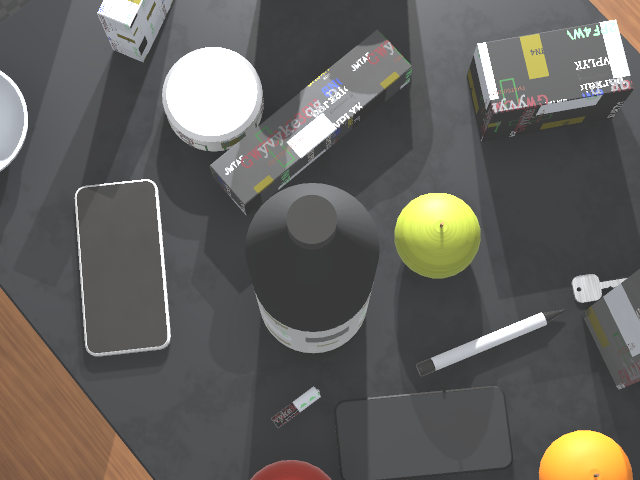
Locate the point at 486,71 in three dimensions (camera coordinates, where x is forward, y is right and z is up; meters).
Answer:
(0.987, 0.135, 0.137)

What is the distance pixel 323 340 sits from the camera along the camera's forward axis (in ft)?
2.973

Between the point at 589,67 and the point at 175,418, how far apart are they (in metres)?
0.444

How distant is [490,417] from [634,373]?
12.3 centimetres

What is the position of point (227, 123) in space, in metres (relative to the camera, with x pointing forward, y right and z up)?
(1.020, -0.078, 0.098)

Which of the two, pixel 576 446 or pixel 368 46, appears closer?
pixel 576 446

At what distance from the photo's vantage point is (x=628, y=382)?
969 mm

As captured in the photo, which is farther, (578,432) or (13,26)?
(13,26)

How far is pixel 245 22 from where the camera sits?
3.537ft

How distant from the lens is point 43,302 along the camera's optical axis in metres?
1.022

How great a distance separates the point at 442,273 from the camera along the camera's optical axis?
985 millimetres

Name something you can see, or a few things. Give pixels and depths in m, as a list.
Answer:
- can [213,98]: 1.025 m
- battery [296,407]: 0.993 m

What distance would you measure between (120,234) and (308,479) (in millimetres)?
266

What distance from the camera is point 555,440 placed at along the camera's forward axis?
3.168ft

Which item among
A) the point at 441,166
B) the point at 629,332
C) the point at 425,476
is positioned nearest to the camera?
the point at 629,332

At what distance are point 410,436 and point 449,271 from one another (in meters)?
0.138

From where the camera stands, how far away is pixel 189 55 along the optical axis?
103.4 centimetres

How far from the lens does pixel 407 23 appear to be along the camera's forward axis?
1.078 m
